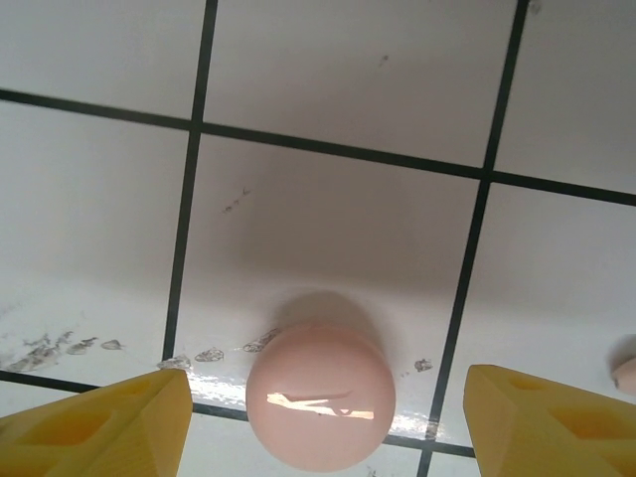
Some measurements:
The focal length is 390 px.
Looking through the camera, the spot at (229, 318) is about 5.5 in away.
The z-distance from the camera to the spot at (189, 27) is 5.1 in.
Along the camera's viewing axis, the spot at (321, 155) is 5.2 in out.
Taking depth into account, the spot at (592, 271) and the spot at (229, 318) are 5.1 in apart.
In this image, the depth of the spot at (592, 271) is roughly 5.3 in.
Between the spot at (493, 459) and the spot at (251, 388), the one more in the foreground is the spot at (493, 459).
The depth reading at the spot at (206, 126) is 5.2 in.
